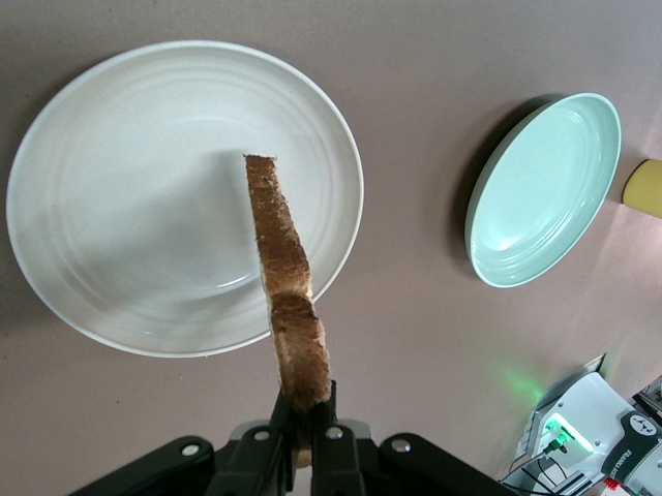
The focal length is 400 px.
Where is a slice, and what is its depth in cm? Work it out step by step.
Position in the image: (287, 284)
Edges: (264, 285), (311, 277)
Size in the image = √((311 - 264)² + (285 - 277)²) = 48 px
Actual size ≈ 1.6 cm
Distance from the camera = focal length × actual size / size in the image = 400 × 1.6 / 48 = 13.3 cm
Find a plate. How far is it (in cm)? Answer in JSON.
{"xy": [124, 207], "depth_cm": 22.0}
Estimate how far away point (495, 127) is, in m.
0.344
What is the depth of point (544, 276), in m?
0.508
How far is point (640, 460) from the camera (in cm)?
63.6
